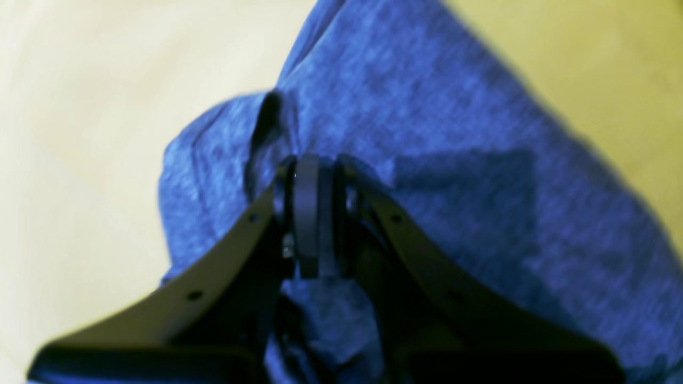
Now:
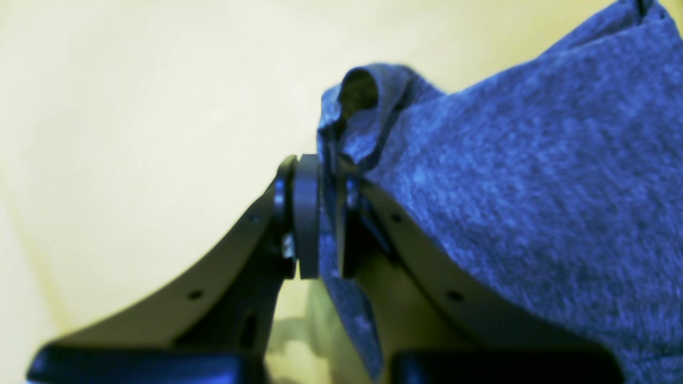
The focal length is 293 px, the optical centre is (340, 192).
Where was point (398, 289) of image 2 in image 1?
on the gripper
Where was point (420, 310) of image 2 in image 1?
on the gripper
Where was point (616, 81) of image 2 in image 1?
out of view
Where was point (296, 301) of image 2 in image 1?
[157, 173]
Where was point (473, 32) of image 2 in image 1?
out of view
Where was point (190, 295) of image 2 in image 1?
on the gripper
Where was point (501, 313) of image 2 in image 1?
on the gripper
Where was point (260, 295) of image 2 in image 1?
on the gripper
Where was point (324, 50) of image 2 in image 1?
out of view
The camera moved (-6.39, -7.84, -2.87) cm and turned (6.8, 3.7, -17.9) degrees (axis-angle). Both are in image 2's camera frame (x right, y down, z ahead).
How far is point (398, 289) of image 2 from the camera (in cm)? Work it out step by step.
Match in image 1: it moves with the camera, so can't triangulate
Depth ≈ 7.1 cm
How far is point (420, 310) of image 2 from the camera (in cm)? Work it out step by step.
Match in image 1: it moves with the camera, so can't triangulate
Depth ≈ 6.1 cm
